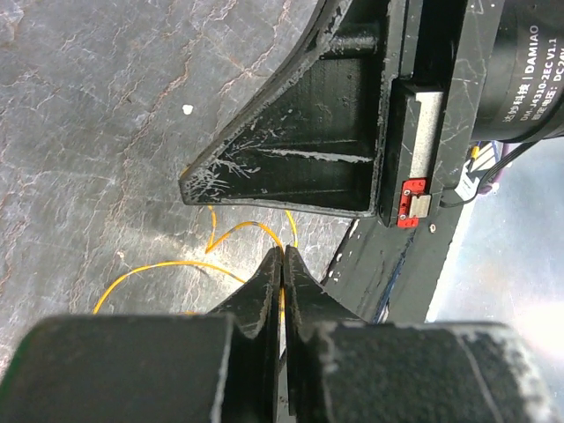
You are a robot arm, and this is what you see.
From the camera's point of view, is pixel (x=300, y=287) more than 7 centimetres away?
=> Yes.
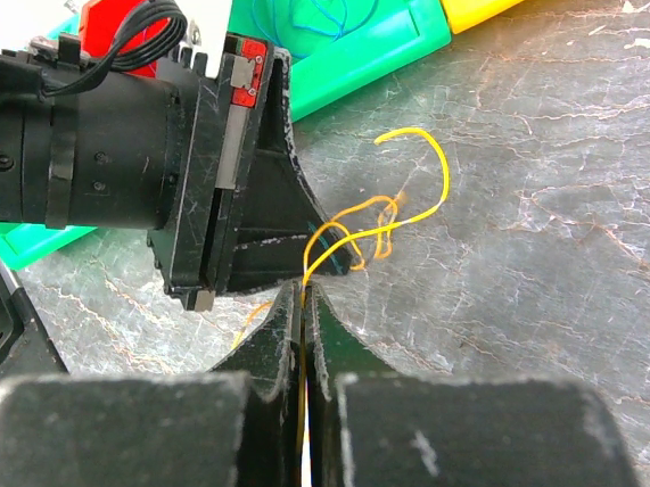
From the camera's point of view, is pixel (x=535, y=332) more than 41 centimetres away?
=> No.
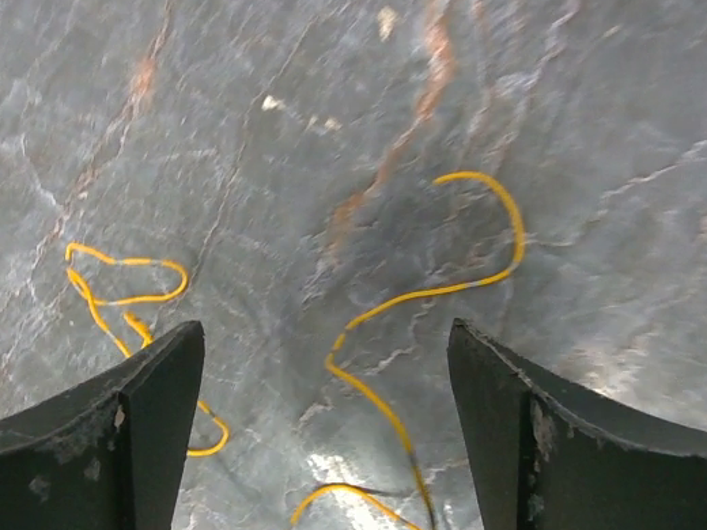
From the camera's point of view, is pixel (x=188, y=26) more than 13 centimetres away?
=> Yes.
